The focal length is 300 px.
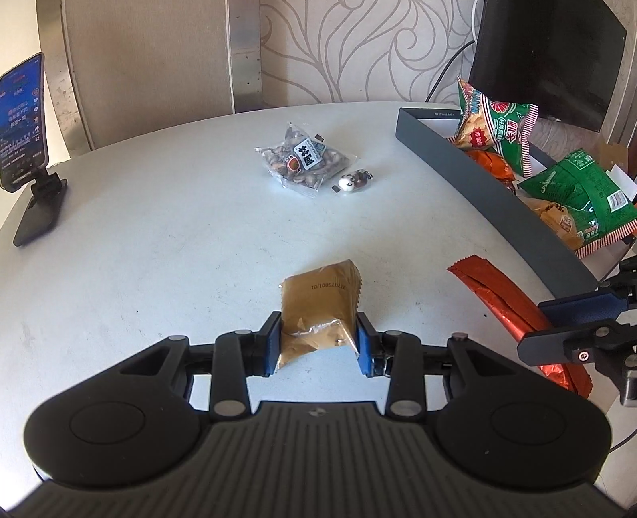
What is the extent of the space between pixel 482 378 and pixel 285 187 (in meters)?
0.24

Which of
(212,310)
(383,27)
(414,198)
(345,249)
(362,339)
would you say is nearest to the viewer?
(362,339)

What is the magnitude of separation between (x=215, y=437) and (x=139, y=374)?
0.04 meters

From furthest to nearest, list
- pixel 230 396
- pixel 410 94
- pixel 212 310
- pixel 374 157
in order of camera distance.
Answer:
1. pixel 410 94
2. pixel 374 157
3. pixel 212 310
4. pixel 230 396

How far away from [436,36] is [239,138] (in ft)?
1.68

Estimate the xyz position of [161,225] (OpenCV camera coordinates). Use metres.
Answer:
(-0.133, -0.027, 0.229)

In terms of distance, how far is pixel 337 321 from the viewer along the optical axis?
5.08 inches

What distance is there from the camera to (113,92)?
355 millimetres

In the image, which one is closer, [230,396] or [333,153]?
[230,396]

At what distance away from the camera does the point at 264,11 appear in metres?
0.38

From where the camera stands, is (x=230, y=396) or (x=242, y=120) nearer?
(x=230, y=396)

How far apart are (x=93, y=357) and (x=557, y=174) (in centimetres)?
42.3

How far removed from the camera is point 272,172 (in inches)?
10.56

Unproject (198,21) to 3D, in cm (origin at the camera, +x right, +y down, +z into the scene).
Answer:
(-18.8, -36.7, 32.8)

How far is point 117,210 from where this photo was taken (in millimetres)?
243

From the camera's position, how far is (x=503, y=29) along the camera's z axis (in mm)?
410

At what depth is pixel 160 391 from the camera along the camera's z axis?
0.06m

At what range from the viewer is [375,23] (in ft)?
1.46

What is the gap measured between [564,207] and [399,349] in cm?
22.7

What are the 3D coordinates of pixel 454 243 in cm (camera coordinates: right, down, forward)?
(11.1, -1.2, 22.8)

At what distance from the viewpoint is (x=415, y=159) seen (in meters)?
0.32

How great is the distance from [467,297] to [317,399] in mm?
124

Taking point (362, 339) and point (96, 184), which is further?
point (96, 184)
